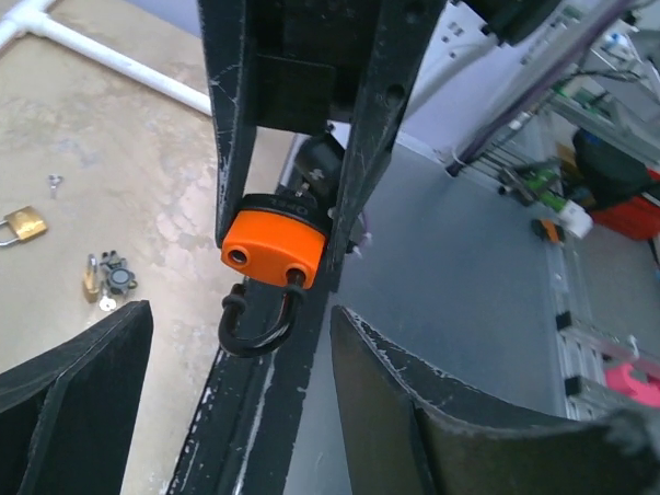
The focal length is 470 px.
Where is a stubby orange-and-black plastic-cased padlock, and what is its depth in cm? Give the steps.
Pixel: (281, 227)
Opposite edges: (232, 223), (321, 252)
Size in the image = √((321 - 232)² + (252 - 223)²) = 94 px
True size ≈ 4.1 cm
Depth = focal length × true size / size in the image = 470 × 4.1 / 94 = 20.5 cm
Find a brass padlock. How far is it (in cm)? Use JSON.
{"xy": [26, 223], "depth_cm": 52.6}
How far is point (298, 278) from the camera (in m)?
0.198
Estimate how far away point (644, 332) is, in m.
2.229
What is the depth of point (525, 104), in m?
0.757
